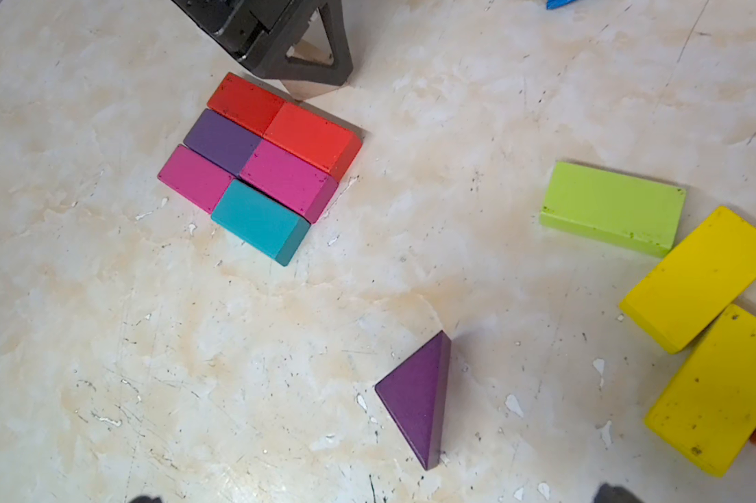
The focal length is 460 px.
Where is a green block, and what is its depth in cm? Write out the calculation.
Pixel: (605, 206)
Opposite edges: (604, 240), (620, 173)
Size in the image = sqrt((620 - 604)^2 + (240 - 173)^2) = 69 px
Real size ≈ 3.3 cm
Depth = focal length * real size / size in the image = 460 * 3.3 / 69 = 22.0 cm
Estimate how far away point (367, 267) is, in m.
0.27
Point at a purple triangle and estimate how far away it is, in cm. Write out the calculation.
Pixel: (413, 388)
Opposite edges: (377, 394), (444, 401)
Size in the image = sqrt((444 - 377)^2 + (401 - 394)^2) = 67 px
Real size ≈ 3.1 cm
Depth = focal length * real size / size in the image = 460 * 3.1 / 67 = 21.3 cm
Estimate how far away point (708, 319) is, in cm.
19.8
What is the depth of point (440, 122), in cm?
28.6
